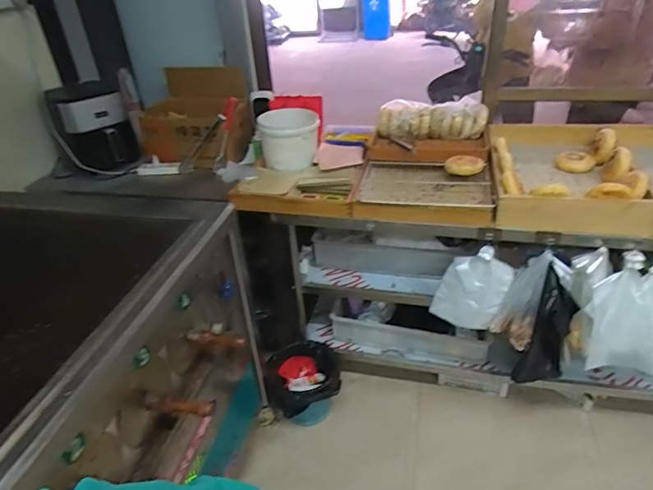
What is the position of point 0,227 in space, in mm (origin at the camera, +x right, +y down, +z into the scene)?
(-934, -51, 1329)

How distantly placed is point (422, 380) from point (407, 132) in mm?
1010

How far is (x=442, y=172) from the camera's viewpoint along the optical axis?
62.98 inches

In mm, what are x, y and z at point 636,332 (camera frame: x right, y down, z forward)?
(912, 257, 1361)

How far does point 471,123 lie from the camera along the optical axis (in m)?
1.713

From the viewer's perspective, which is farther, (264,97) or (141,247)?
(264,97)

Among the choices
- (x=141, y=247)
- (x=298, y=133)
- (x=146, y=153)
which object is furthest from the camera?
(x=146, y=153)

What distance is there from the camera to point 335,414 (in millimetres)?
1799

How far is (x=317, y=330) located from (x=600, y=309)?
104.8 centimetres

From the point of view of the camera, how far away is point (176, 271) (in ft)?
3.361

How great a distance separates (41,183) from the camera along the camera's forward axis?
6.712 feet

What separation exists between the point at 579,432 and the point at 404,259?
893 millimetres

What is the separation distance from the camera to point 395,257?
1707mm

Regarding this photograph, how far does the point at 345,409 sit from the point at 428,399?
13.20 inches

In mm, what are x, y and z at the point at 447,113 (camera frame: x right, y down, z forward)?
(449, -491, 1725)

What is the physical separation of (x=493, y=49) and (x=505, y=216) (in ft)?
2.480

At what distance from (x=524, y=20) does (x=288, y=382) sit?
2.219m

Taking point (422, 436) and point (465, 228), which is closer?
point (465, 228)

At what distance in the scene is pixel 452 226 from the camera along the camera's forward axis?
141.4cm

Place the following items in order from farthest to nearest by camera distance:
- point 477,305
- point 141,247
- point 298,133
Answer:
point 298,133 > point 477,305 > point 141,247

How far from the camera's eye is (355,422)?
5.789ft

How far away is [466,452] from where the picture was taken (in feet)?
5.317
